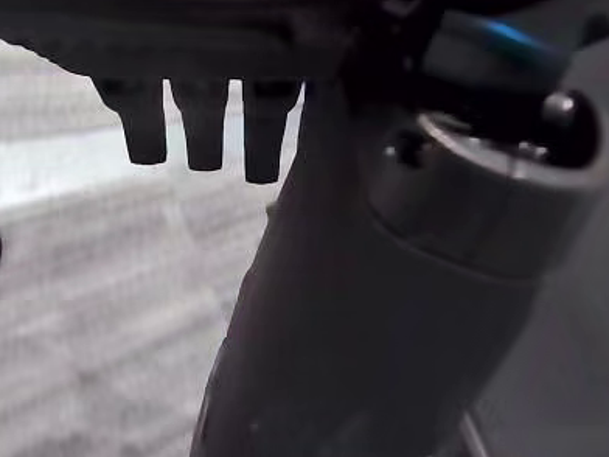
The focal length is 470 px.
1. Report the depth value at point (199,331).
about 0.673m
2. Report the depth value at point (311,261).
about 0.082m
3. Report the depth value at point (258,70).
about 0.071m
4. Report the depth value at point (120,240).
about 0.628m
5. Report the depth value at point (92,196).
about 0.618m
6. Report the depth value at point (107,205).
about 0.628m
